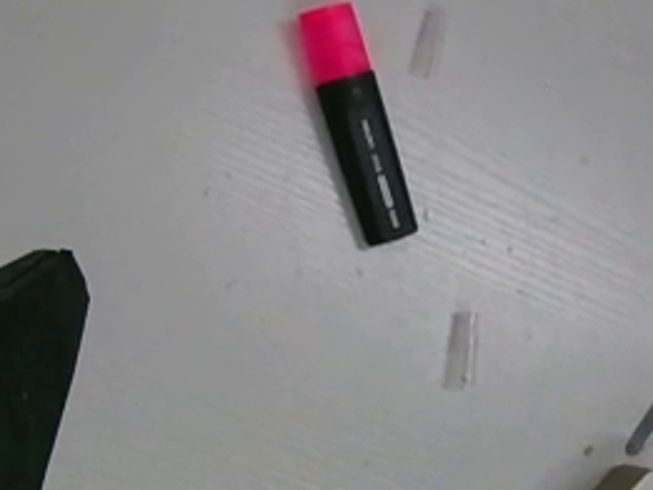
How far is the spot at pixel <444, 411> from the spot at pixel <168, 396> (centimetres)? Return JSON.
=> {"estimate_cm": 11.7}
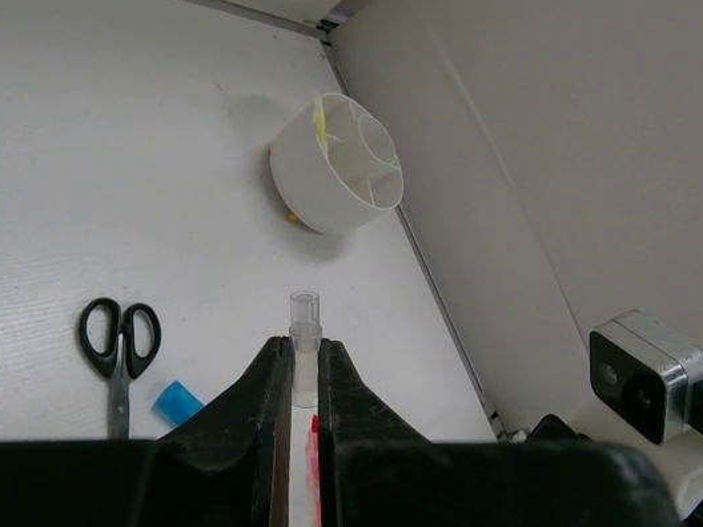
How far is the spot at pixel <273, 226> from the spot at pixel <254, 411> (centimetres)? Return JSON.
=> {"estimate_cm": 50.2}
